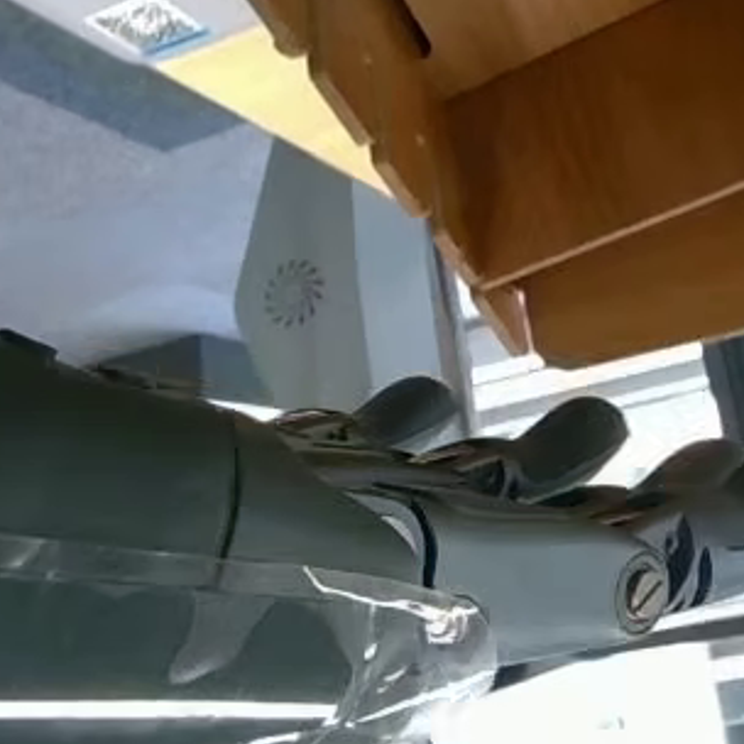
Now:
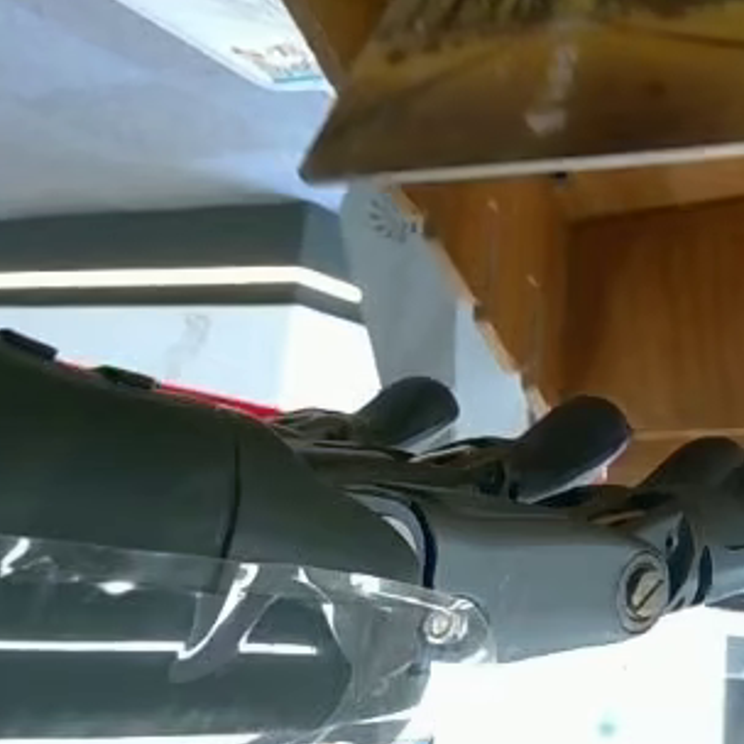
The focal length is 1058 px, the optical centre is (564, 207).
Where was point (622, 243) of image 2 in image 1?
[496, 106]
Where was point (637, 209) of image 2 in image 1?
[502, 74]
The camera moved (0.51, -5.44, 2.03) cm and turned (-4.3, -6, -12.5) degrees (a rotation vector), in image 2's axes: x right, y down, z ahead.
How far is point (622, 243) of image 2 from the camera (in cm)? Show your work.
In image 1: (496, 106)
Lens distortion: small
Corrected for the turn = (496, 106) rotated by (4.3, 6, 12.5) degrees = (638, 25)
Disparity in y = 25 - 243 = -218 px
Pixels from centre = 25 - 207 = -182 px
Depth = (focal length * move down - pixels from centre * move ahead) / disparity = (1058 * (-5.44) - (-182) * 2.03) / (-218) = (-5755.52 - (-369.46)) / (-218) = -5386.06 / (-218) = 24.7 cm
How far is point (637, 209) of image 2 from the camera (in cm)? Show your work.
In image 1: (502, 74)
Lens distortion: small
Corrected for the turn = (502, 74) rotated by (4.3, 6, 12.5) degrees = (651, -5)
Disparity in y = -5 - 209 = -214 px
Pixels from centre = -5 - 207 = -212 px
Depth = (focal length * move down - pixels from centre * move ahead) / disparity = (1058 * (-5.44) - (-212) * 2.03) / (-214) = (-5755.52 - (-430.36)) / (-214) = -5325.16 / (-214) = 24.9 cm
